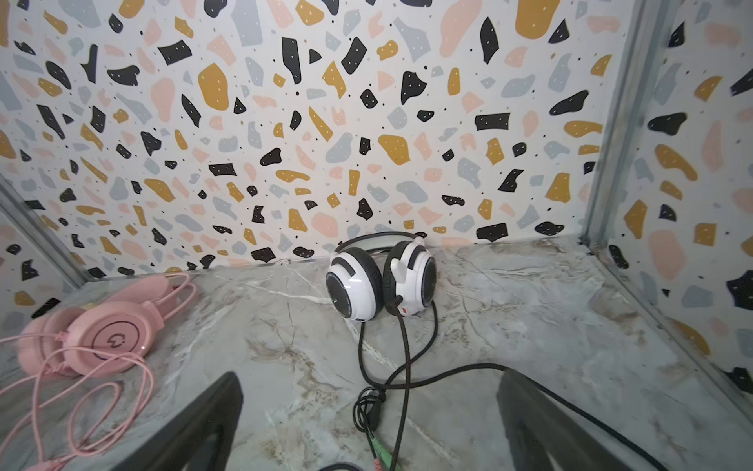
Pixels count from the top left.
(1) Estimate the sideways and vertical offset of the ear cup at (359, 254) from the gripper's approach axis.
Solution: left: 12 mm, then down: 102 mm
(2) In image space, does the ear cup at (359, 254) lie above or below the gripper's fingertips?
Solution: above
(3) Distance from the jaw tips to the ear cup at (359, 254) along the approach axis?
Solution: roughly 254 mm
